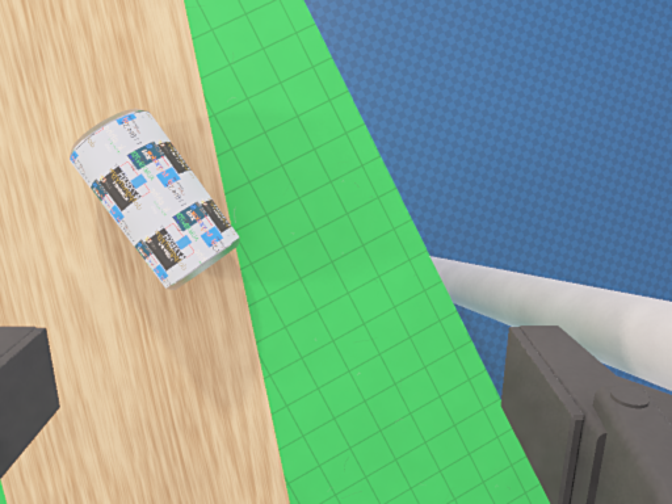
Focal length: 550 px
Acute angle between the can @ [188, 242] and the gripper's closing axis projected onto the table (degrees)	55 deg
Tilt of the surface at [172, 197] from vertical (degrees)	67 deg
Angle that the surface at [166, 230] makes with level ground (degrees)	7 deg
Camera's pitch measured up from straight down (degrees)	9 deg
